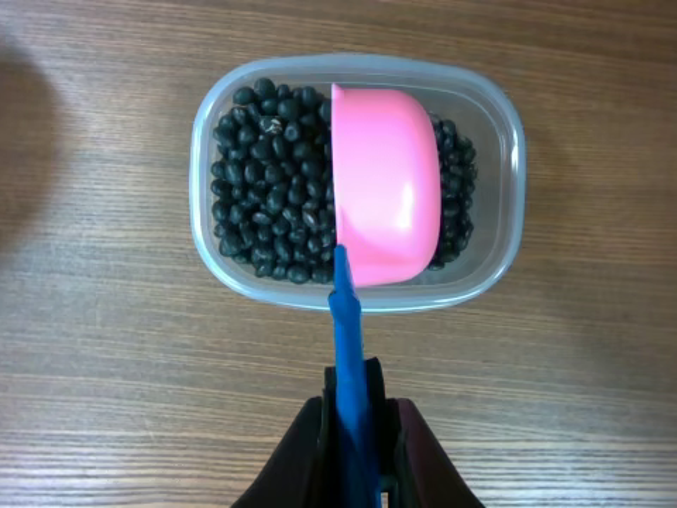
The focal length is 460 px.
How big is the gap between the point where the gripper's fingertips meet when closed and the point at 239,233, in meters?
0.145

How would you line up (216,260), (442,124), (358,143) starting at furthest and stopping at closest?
(442,124) > (216,260) > (358,143)

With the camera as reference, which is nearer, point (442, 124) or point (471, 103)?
point (471, 103)

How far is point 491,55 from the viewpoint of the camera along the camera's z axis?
11.27 inches

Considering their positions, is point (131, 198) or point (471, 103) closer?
point (471, 103)

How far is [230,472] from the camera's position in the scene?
0.982 feet

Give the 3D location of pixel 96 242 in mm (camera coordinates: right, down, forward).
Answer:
(-150, -7, 291)

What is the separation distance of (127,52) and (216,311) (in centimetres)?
16.8

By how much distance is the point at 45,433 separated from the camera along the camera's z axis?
0.297 metres

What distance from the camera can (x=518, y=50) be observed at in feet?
0.939

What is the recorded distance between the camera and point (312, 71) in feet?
0.705

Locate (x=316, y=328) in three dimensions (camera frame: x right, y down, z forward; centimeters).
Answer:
(-1.3, 4.7, 29.5)

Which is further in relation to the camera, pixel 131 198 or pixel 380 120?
pixel 131 198

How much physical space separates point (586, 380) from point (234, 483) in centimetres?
24.2

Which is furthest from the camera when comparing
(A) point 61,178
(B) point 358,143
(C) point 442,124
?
(A) point 61,178

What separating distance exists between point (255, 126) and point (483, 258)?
0.130 m

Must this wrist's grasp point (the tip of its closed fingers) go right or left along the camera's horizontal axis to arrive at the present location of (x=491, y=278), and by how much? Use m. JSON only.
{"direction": "right", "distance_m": 0.070}

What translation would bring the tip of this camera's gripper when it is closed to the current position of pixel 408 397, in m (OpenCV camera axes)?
(0.041, 0.059, 0.202)

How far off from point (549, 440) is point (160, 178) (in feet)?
1.004

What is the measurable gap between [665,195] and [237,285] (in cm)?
28.0

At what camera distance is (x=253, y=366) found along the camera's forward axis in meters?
0.296

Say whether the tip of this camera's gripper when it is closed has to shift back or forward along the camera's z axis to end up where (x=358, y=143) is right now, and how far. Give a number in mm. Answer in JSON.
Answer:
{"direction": "forward", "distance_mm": 44}

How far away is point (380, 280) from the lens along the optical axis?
156 mm

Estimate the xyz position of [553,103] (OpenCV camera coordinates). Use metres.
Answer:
(0.140, -0.097, 0.288)

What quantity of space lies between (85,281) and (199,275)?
2.79 inches

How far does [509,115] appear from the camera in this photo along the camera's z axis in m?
0.213

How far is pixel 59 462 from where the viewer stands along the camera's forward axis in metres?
0.298
